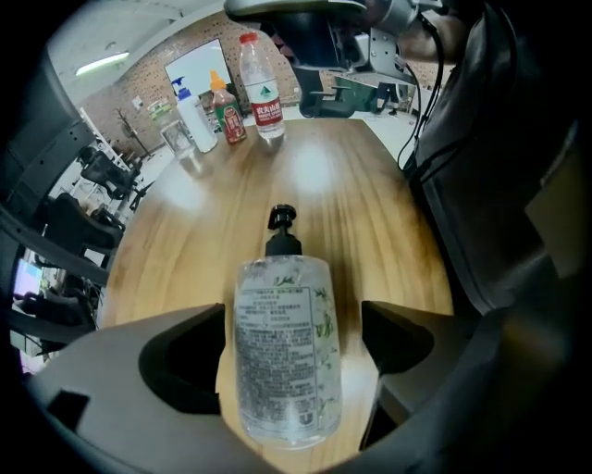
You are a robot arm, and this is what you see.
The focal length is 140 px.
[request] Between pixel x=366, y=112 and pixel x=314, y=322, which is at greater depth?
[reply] pixel x=366, y=112
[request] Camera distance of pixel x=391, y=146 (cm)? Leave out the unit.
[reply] 145.1
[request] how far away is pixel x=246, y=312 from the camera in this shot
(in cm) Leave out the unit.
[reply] 7.4
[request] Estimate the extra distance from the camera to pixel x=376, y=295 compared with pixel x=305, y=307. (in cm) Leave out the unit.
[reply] 6.5
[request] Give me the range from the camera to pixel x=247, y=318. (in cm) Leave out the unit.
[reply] 7.2
